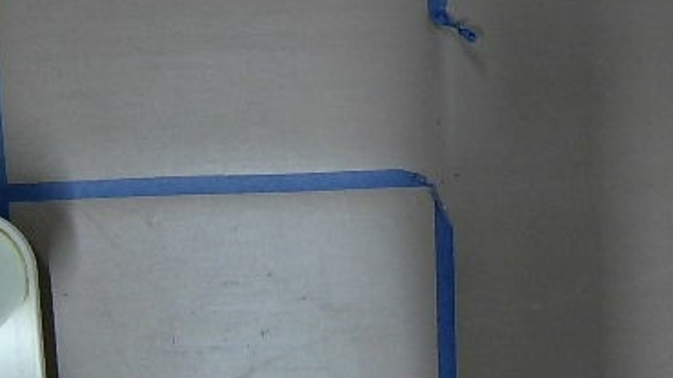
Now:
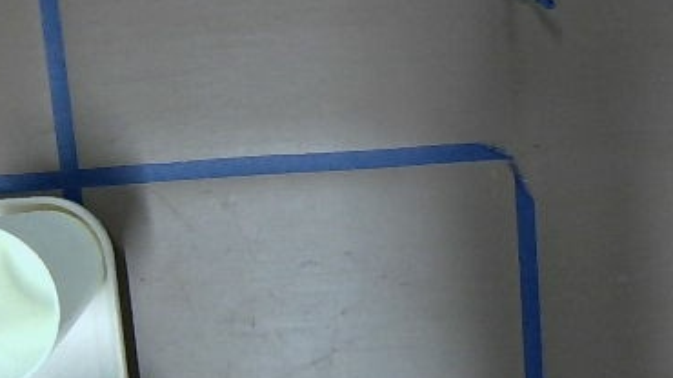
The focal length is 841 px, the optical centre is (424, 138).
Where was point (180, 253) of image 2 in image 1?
[104, 269]
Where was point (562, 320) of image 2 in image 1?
[479, 346]
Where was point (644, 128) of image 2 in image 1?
[562, 160]
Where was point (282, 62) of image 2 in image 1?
[210, 85]
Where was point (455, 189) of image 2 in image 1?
[376, 215]
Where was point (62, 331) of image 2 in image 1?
out of view
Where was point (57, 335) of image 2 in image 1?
out of view
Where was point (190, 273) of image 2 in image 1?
[113, 289]
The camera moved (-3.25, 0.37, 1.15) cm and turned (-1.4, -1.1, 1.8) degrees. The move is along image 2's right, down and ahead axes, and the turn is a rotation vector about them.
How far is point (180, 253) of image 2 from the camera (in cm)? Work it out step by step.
Same point in image 1: (104, 269)
Lens distortion: small
Without the rotation = (104, 269) rotated by (1.4, 1.1, -1.8) degrees = (127, 257)
Parallax in x = 127 - 180 = -53 px
Pixels from centre = 127 - 424 = -297 px
Depth = (focal length · move right - pixels from centre · move ahead) / parallax = (841 · (-3.25) - (-297) · 1.15) / (-53) = (-2733.25 - (-341.55)) / (-53) = -2391.7 / (-53) = 45.1 cm
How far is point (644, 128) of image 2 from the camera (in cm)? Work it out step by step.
Same point in image 1: (562, 160)
Lens distortion: small
Without the rotation = (562, 160) rotated by (1.4, 1.1, -1.8) degrees = (579, 135)
Parallax in x = 579 - 644 = -65 px
Pixels from centre = 579 - 424 = 155 px
Depth = (focal length · move right - pixels from centre · move ahead) / parallax = (841 · (-3.25) - 155 · 1.15) / (-65) = (-2733.25 - 178.25) / (-65) = -2911.5 / (-65) = 44.8 cm
